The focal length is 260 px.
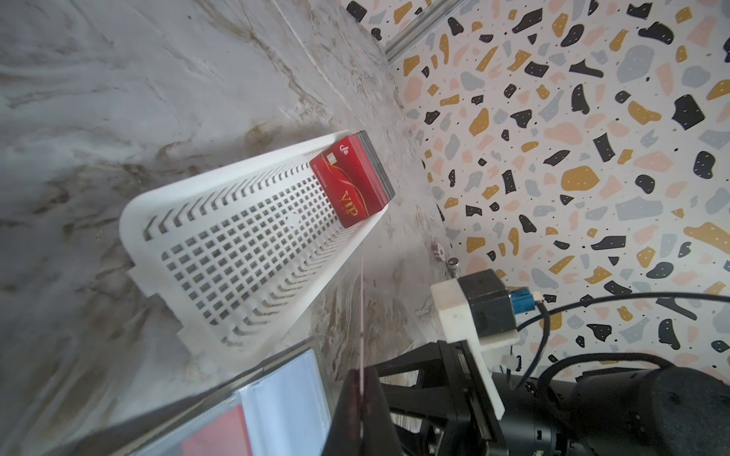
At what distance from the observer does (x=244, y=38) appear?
0.27 meters

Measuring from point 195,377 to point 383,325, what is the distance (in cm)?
21.6

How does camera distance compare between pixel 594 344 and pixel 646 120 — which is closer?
pixel 646 120

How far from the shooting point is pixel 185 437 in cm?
14.6

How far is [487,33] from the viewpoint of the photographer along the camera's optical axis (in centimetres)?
60.7

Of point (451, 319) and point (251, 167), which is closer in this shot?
point (451, 319)

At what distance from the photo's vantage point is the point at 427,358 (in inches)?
8.59

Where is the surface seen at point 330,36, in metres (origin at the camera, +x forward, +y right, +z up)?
(0.439, -0.052, 0.323)

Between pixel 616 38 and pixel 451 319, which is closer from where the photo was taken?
pixel 451 319

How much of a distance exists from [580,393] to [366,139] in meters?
0.29

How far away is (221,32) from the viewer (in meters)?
0.25

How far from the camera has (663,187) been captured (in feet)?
1.66

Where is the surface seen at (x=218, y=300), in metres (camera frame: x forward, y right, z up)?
(0.178, -0.099, -0.041)

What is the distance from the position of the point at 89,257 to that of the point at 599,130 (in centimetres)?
79.4

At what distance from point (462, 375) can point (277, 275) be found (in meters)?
0.17

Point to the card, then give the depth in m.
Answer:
(362, 308), 0.288 m

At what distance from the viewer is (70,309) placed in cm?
12.5

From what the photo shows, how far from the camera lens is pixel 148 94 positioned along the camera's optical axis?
0.18 meters
